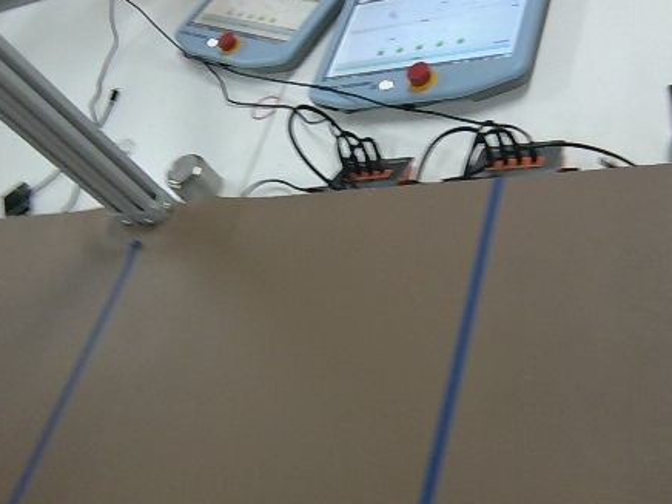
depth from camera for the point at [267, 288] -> Roughly 68.1 cm.
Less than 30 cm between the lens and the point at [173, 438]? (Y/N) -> N.
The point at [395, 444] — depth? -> Roughly 53.2 cm.
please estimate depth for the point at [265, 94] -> Roughly 102.0 cm.
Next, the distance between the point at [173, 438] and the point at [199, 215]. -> Roughly 25.5 cm.
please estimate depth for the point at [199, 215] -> Roughly 79.0 cm.
